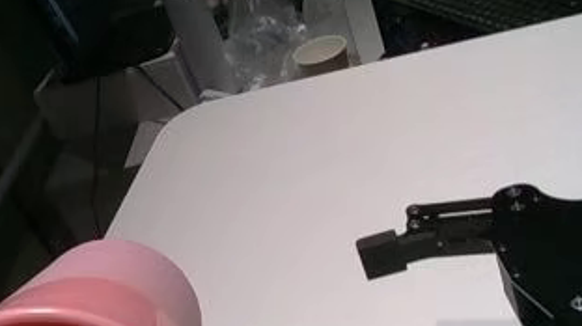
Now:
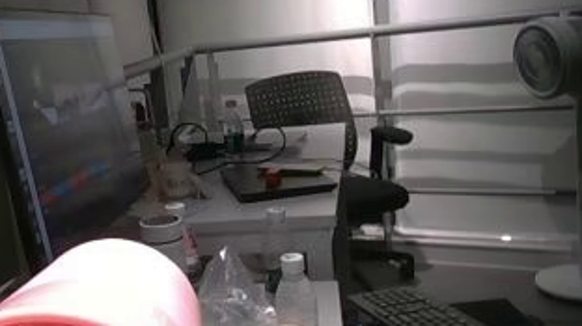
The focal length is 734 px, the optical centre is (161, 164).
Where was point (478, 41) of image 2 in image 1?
out of view
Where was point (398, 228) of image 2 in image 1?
out of view
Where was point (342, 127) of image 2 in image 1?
out of view
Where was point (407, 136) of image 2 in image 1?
out of view
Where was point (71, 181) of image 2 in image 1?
out of view
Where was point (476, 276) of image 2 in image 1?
out of view
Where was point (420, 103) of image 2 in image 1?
out of view
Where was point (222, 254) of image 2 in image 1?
out of view
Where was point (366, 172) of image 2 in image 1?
out of view
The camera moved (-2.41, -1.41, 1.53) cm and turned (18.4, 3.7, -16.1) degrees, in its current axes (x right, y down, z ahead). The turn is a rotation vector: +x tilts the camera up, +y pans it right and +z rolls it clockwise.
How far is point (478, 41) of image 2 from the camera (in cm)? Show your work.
In image 1: out of view, so can't triangulate
Depth ≈ 283.1 cm
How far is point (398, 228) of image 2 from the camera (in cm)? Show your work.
In image 1: out of view, so can't triangulate
Depth ≈ 311.4 cm
